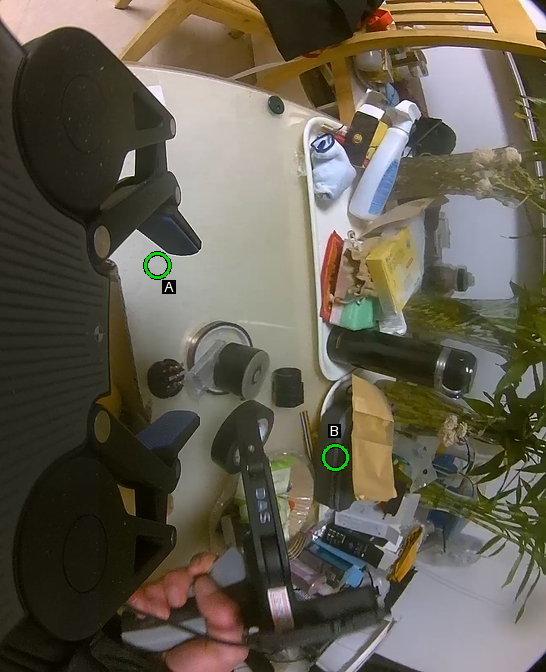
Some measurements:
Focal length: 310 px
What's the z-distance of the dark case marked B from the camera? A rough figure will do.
roughly 469 mm

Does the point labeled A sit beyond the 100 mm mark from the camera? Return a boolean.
true

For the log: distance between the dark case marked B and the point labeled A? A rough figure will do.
roughly 389 mm

